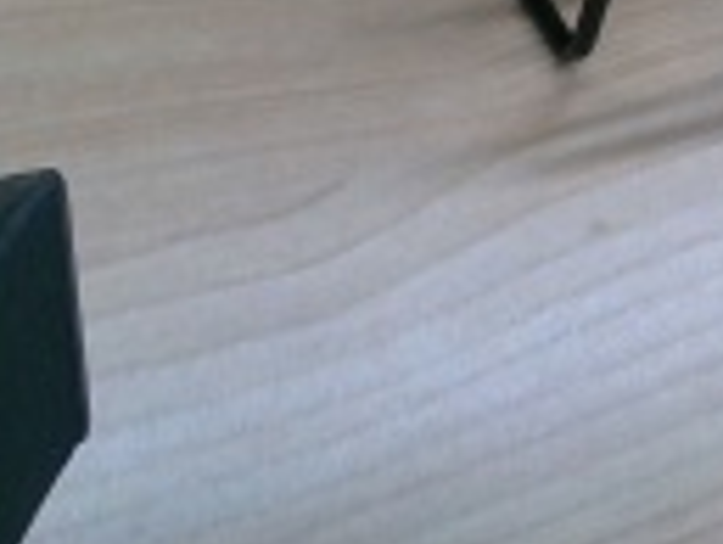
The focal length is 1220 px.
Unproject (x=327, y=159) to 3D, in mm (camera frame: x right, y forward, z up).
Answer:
(-5, 197, 18)

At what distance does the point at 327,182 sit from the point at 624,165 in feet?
0.166

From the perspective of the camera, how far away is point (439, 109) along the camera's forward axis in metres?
0.205

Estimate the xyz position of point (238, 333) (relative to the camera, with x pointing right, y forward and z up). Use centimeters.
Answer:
(-1.7, 18.0, -0.8)

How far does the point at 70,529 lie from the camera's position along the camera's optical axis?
0.163m

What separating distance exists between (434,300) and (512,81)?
0.047m

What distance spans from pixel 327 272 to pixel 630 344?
0.047 metres

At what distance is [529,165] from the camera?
0.201 m

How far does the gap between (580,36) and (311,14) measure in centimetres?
4.7

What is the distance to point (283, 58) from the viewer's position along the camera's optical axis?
0.680 ft

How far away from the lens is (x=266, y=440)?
17.2 cm

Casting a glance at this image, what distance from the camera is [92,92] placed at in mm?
199

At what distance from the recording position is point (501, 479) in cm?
17.3

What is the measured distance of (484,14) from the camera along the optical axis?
21.8 centimetres

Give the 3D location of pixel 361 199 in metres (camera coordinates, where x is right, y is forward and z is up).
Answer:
(0.000, 0.194, 0.012)

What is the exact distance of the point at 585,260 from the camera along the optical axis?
192mm
